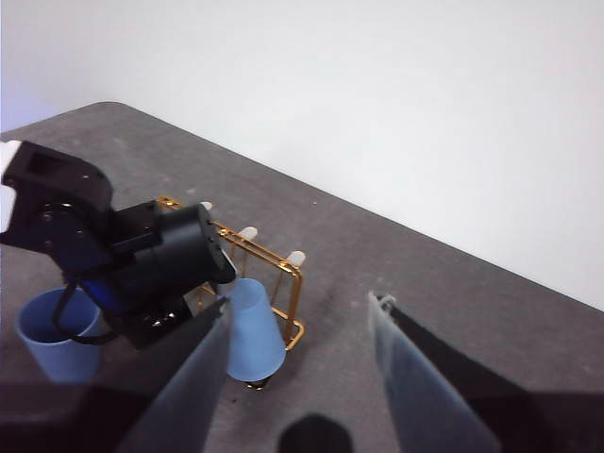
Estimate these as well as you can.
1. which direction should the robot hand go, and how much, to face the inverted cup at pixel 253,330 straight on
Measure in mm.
63 mm left and 216 mm down to line up with the inverted cup at pixel 253,330.
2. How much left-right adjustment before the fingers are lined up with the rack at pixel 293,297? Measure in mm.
Maybe 19 mm left.
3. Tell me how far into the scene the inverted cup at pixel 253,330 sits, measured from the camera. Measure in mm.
The camera is 486 mm from the inverted cup at pixel 253,330.
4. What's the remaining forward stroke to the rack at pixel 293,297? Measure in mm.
It's 350 mm.
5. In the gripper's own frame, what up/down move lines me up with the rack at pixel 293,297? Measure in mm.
The up/down move of the end effector in its own frame that lines it up with the rack at pixel 293,297 is 206 mm down.
